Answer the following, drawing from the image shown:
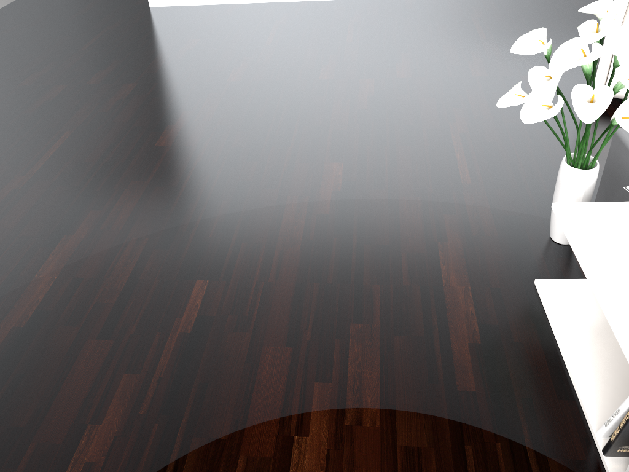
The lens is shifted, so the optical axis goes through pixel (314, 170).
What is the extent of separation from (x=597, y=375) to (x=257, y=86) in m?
2.19

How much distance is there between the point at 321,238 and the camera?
1929mm

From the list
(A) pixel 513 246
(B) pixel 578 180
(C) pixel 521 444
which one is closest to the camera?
(C) pixel 521 444

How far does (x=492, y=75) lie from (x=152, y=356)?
2.26m

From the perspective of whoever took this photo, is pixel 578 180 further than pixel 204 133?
No

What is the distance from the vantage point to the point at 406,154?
235 cm

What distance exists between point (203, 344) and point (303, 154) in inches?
41.1

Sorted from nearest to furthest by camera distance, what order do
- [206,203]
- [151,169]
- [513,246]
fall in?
1. [513,246]
2. [206,203]
3. [151,169]

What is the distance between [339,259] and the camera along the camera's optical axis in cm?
183

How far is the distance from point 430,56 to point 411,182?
1.31 metres

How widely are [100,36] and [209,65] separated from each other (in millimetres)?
1123

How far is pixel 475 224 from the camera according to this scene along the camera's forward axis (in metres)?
1.93

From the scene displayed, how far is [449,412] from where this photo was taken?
4.44 ft

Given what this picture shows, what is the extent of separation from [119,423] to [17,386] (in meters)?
0.35

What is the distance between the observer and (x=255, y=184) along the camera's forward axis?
223 cm

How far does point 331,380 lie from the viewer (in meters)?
1.45

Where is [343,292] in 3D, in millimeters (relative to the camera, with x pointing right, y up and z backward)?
(90, -384, -1706)

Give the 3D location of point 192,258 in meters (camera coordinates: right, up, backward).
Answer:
(-0.43, -0.30, -1.89)

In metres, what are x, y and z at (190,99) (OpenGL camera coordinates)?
(-0.67, 0.39, -2.94)

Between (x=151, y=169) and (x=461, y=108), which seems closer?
(x=151, y=169)

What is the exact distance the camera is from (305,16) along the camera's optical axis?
157 inches

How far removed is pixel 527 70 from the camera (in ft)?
9.73

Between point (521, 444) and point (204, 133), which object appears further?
point (204, 133)
